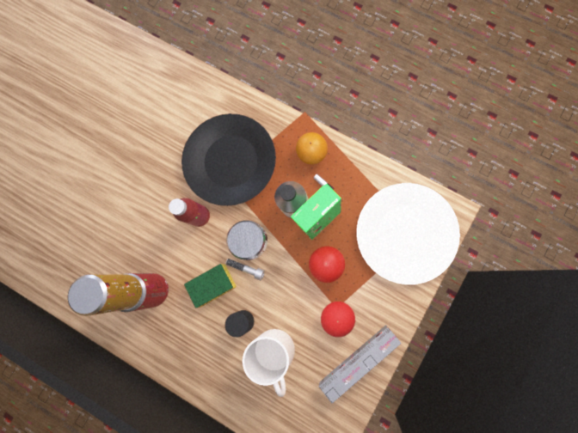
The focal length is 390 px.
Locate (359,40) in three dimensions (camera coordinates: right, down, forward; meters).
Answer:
(0.345, -0.865, 1.887)

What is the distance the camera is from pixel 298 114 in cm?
89.9

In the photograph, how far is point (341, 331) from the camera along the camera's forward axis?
75.8 cm

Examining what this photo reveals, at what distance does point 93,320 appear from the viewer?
88.9cm

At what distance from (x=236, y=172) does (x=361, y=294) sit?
39.0 centimetres

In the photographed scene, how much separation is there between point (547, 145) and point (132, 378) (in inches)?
73.37

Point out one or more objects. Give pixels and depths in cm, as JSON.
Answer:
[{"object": "mug", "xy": [269, 359], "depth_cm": 82.4}, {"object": "cylinder", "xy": [239, 323], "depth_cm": 79.1}, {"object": "box", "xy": [359, 363], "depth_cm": 76.7}, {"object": "bottle", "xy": [189, 211], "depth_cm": 79.2}]

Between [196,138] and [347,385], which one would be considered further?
[196,138]

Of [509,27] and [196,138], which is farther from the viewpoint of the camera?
[509,27]

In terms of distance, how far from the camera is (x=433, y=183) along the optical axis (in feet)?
2.745

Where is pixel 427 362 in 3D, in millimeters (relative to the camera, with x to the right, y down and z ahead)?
(572, 601, 1559)

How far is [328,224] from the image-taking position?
852 millimetres

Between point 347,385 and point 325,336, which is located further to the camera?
point 325,336

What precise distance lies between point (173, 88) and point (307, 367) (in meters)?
0.710

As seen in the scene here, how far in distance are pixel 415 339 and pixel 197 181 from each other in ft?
4.058

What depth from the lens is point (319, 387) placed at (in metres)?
0.771

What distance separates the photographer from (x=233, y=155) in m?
0.900

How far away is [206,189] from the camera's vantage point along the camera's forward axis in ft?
2.907
